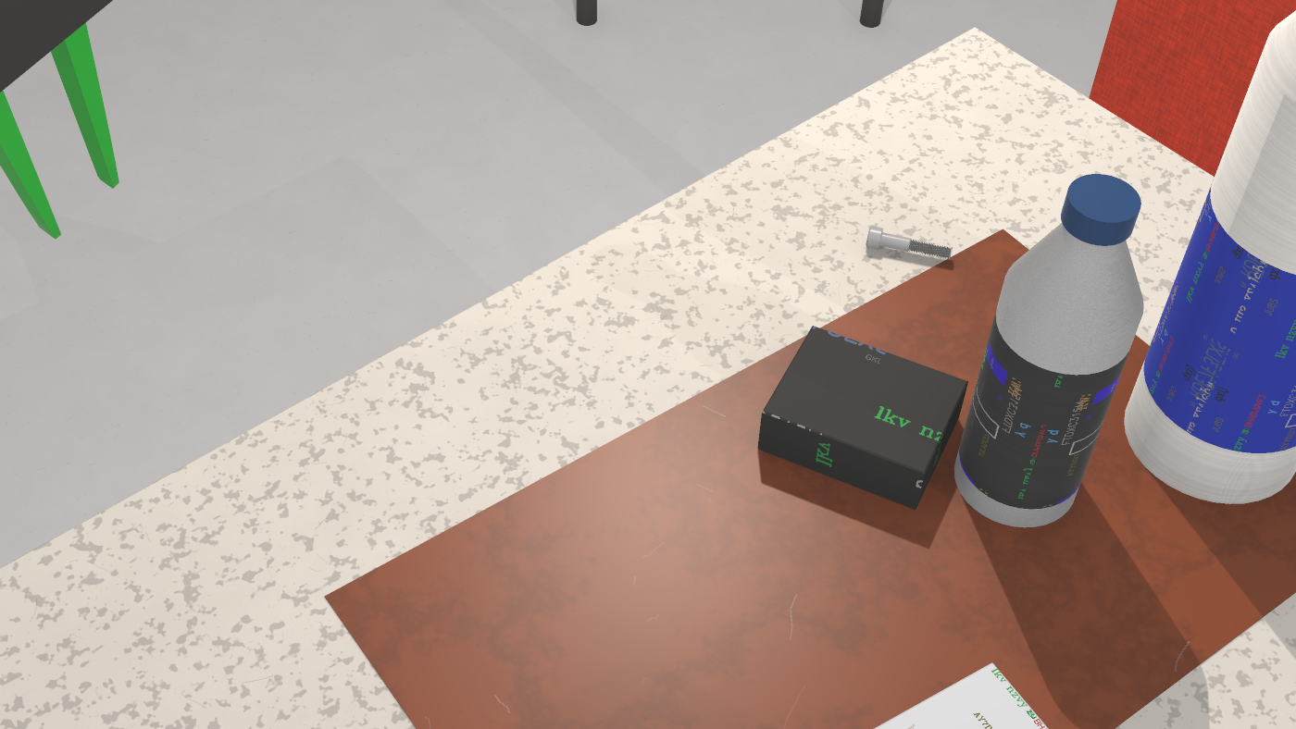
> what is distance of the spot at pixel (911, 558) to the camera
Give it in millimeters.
754 millimeters.
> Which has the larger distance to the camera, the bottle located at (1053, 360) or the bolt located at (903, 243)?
The bolt is the farther one.
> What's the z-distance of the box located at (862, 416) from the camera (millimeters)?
It's about 774 millimeters away.
